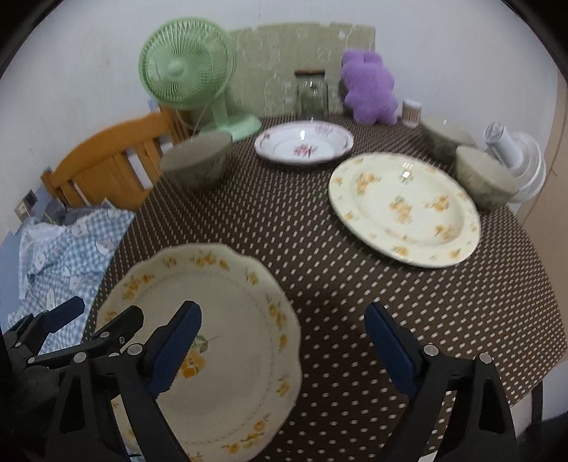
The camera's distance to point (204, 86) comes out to 318 millimetres.
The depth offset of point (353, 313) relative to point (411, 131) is -245 millimetres.
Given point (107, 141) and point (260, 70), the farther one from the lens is point (107, 141).
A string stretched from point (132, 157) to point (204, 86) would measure 493 millimetres.
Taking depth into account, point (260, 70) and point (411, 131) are 422 millimetres apart.
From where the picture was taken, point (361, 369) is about 148 millimetres away.
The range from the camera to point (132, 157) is 613 millimetres.
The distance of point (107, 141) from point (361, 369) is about 903 millimetres.
